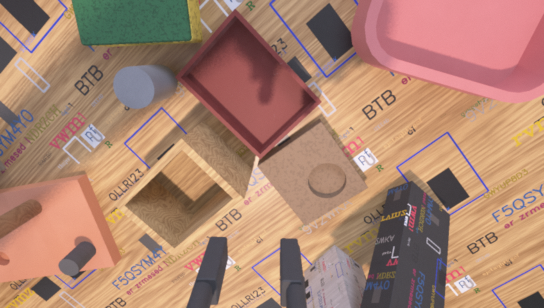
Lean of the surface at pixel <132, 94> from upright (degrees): 90 degrees
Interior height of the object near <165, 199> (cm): 6 cm
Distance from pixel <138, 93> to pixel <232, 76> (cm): 8 cm
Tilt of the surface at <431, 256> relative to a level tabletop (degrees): 54 degrees
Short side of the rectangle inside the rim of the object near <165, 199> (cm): 6 cm
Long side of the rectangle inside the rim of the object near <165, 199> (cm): 7 cm
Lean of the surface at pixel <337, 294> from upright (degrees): 0 degrees
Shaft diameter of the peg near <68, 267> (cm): 2 cm
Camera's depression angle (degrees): 71 degrees
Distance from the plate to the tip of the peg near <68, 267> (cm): 3 cm
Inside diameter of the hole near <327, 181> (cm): 4 cm
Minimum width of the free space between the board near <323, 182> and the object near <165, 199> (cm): 1 cm
